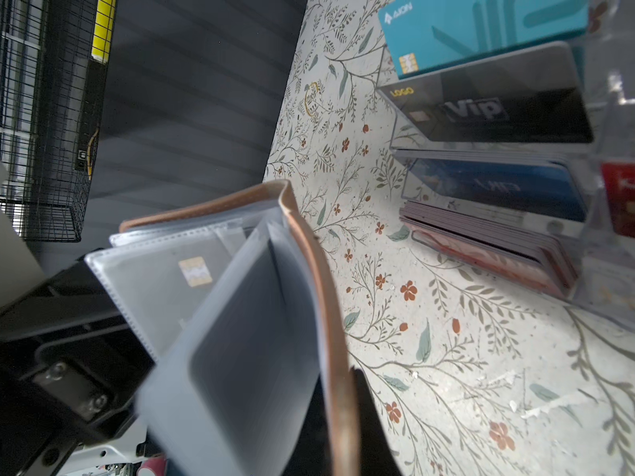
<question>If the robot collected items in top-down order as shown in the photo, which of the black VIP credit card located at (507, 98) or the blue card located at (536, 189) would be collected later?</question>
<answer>the blue card</answer>
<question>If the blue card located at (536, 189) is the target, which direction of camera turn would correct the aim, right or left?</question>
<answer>right</answer>
